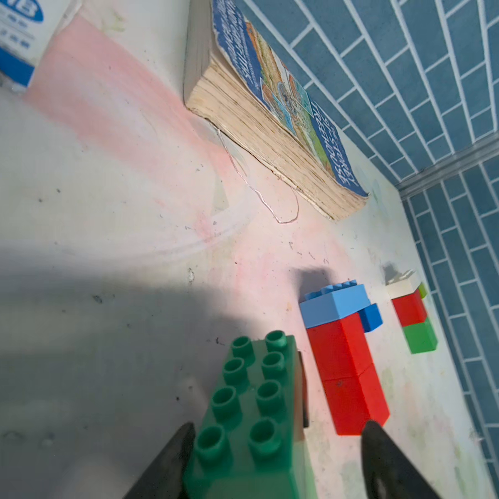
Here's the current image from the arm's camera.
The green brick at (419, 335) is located 34.3 cm from the end effector's fingertips.
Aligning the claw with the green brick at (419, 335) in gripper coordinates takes 19.0 cm right and 16.1 cm down.
